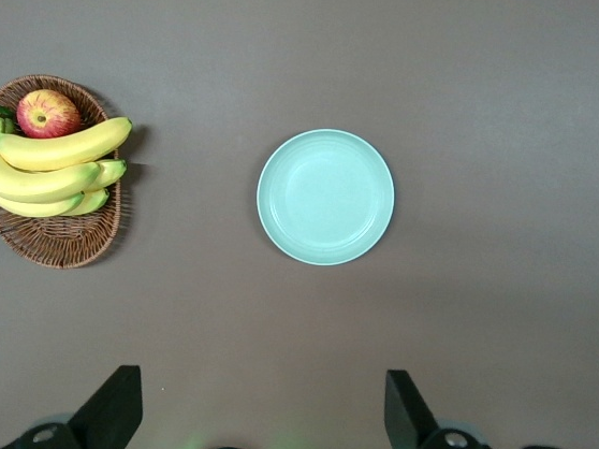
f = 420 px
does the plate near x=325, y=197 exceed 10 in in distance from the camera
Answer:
yes
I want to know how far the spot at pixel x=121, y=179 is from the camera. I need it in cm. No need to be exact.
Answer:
63 cm
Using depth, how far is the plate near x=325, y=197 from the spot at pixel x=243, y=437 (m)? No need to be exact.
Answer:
0.44 m
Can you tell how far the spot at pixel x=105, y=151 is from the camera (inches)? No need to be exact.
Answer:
22 in
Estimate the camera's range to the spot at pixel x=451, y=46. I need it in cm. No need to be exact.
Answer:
59 cm
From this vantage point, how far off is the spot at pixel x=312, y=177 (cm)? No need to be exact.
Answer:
62 cm
